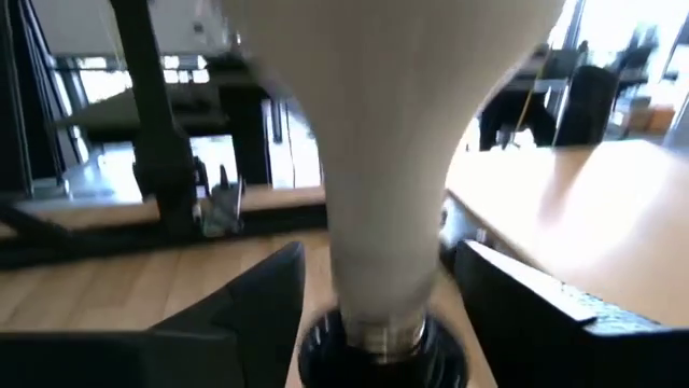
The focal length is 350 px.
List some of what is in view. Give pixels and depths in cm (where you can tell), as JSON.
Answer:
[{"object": "lightbulb", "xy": [393, 129], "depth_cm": 8.4}, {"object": "black socket", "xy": [379, 373]}]

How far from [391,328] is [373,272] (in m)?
0.023

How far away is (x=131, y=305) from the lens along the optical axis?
1.354ft

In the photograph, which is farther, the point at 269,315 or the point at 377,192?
the point at 377,192

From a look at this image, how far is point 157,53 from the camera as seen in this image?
0.440m

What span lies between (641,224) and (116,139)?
1.042 m

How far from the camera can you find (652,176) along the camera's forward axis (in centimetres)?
82.4

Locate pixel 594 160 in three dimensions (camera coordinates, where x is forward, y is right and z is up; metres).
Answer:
(0.922, 0.650, 0.093)

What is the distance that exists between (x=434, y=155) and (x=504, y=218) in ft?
2.021

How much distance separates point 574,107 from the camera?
1076 mm

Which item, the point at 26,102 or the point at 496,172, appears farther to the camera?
the point at 26,102

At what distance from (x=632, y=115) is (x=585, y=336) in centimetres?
422.3

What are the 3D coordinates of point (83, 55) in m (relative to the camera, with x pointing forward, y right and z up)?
(2.224, -1.729, 0.898)

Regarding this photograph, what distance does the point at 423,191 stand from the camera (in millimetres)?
94

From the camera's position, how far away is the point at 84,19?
2121 mm

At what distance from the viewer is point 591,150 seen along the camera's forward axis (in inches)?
39.27

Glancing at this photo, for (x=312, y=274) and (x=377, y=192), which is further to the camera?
(x=312, y=274)

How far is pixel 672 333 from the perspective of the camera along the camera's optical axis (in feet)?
0.139
